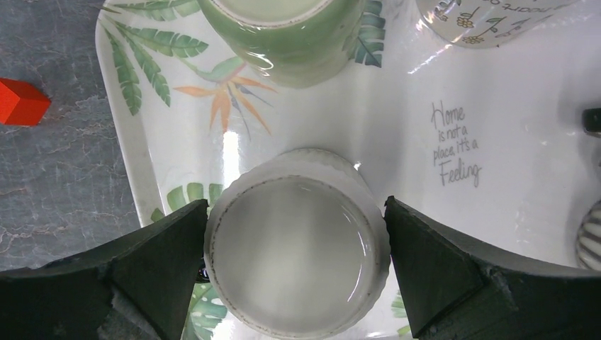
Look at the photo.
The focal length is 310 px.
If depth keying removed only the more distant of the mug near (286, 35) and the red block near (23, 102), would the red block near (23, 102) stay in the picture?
no
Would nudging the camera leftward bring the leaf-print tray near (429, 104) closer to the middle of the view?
no
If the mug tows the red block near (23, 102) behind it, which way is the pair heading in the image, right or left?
right
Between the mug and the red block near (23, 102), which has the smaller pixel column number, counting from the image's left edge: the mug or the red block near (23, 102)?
the red block
